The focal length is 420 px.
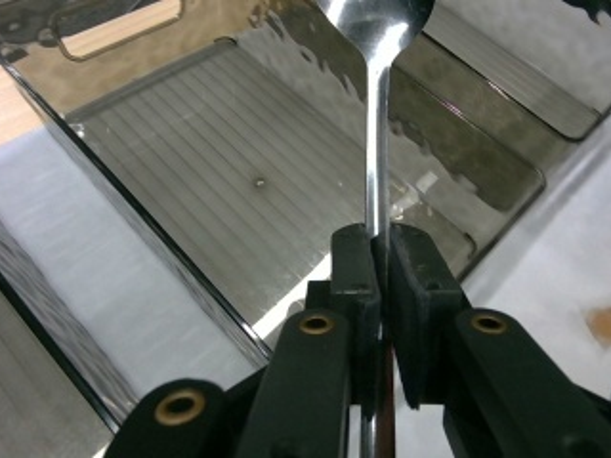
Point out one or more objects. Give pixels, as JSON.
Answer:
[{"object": "spoon", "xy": [377, 134]}]

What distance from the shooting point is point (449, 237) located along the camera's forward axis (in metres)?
0.26

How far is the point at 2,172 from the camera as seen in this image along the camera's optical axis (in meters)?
0.27

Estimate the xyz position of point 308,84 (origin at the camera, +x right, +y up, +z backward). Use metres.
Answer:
(0.003, 0.105, -0.303)

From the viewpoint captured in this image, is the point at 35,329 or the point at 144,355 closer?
the point at 35,329

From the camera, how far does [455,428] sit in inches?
2.79

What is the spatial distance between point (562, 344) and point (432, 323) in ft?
0.68

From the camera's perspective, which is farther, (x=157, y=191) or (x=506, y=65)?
(x=506, y=65)

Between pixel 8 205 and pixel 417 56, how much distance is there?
0.26m

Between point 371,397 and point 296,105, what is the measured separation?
25.7cm

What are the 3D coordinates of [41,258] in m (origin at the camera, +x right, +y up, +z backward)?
(-0.145, -0.016, -0.241)

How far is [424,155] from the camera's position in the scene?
0.817ft

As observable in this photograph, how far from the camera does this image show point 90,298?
0.23 m

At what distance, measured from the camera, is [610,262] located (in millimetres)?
257

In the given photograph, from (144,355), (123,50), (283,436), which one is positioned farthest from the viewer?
(123,50)

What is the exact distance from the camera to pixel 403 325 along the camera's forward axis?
8.2cm

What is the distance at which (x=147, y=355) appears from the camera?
21.8 cm

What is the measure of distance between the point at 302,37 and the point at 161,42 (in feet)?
0.34
